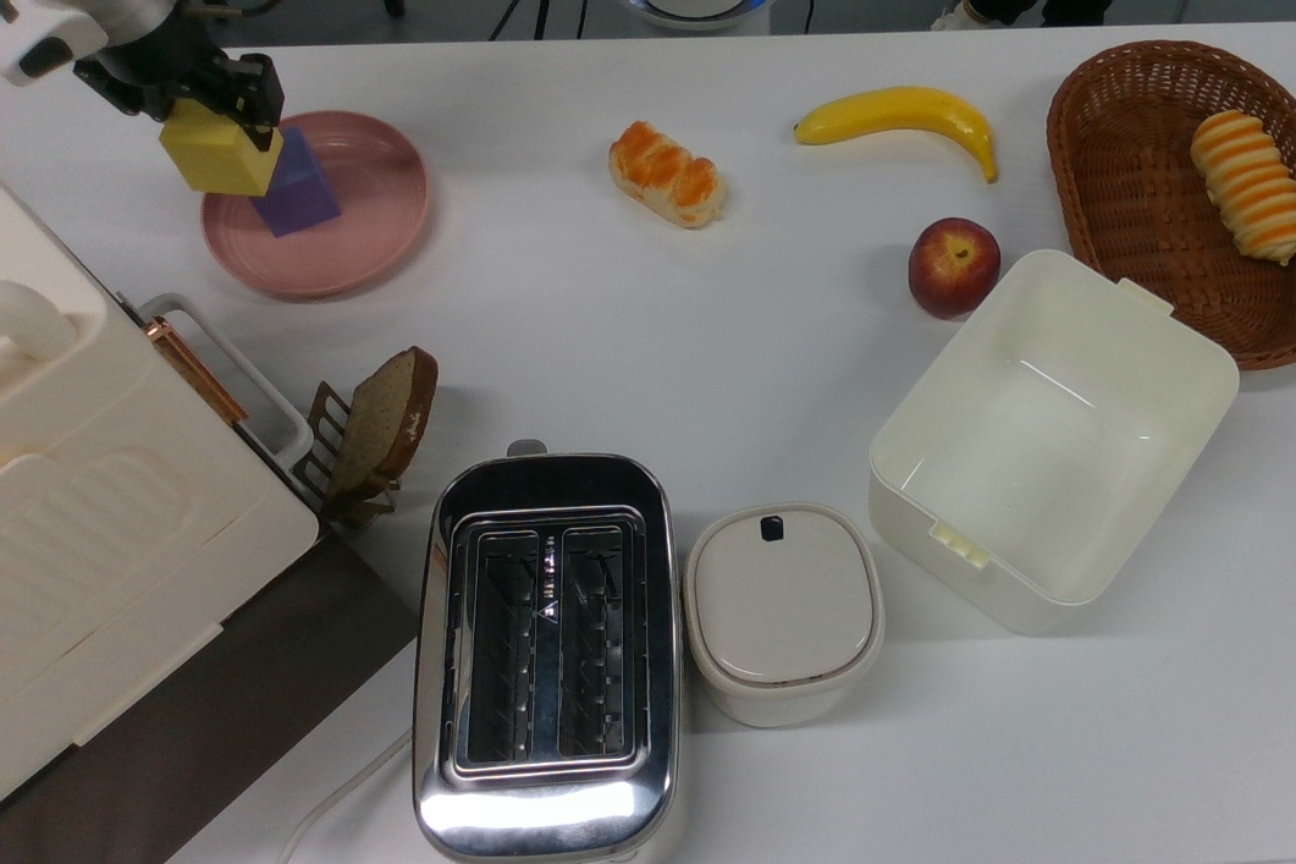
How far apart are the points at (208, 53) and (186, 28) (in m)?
0.03
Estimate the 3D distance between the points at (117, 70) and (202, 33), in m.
0.06
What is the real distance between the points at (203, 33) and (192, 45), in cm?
1.7
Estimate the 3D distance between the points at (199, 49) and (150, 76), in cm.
3.8
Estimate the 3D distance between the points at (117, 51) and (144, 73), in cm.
2.5
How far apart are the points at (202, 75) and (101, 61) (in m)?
0.07
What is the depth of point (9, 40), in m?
0.67
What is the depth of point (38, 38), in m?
0.67
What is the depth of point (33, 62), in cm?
68.4
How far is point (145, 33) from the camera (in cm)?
72.4
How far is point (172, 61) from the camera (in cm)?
74.9
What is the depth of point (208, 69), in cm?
78.1
